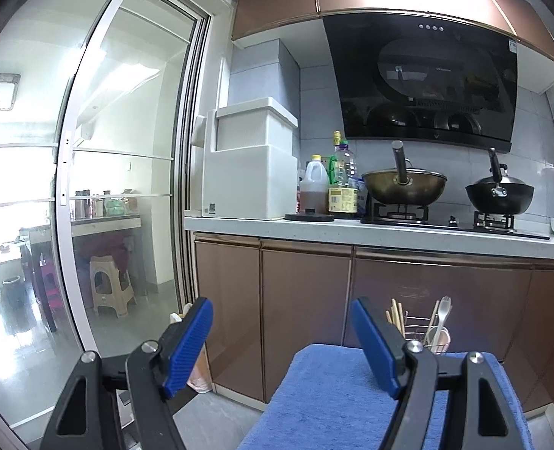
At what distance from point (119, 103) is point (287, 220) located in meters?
0.79

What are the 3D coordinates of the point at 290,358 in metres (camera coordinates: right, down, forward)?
(0.041, 0.424, 0.657)

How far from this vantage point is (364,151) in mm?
1044

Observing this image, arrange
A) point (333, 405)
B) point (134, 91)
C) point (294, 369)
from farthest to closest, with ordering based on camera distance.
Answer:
point (134, 91), point (294, 369), point (333, 405)

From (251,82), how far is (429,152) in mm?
893

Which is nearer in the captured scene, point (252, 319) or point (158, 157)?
point (252, 319)

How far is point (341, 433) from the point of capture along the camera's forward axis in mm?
281

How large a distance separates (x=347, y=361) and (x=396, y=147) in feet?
1.76

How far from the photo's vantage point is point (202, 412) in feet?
2.35

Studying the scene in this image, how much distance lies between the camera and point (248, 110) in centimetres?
65.1

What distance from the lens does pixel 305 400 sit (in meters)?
0.38

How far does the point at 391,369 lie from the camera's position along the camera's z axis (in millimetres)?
61

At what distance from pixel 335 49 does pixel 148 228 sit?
107.3 centimetres

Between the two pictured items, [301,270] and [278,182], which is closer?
[301,270]

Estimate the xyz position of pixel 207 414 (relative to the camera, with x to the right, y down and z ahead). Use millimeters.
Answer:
(-303, 795, 709)

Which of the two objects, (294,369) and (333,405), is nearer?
(333,405)

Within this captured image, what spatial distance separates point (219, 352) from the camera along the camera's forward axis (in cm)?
78.4

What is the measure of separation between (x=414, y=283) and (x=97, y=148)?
1.08m

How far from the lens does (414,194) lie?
666 mm

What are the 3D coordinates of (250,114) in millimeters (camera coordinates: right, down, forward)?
(-82, -342, 660)

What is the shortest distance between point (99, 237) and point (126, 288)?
239 mm

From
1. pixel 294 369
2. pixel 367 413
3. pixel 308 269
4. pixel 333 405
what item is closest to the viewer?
pixel 367 413

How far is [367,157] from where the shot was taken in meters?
1.04
